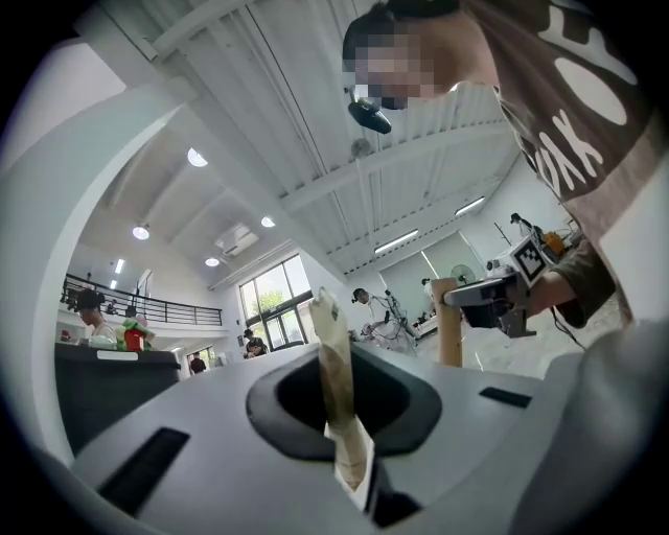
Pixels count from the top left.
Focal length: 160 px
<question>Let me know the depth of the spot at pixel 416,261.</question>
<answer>5.05m</answer>
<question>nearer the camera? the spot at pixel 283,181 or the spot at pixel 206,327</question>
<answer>The spot at pixel 283,181</answer>
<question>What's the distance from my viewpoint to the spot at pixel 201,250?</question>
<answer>5.49m</answer>
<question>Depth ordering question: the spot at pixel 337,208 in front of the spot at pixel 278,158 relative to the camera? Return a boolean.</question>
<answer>False</answer>
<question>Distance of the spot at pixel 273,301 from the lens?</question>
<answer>5.98m</answer>
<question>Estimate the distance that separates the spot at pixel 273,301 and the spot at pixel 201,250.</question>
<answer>3.87m</answer>
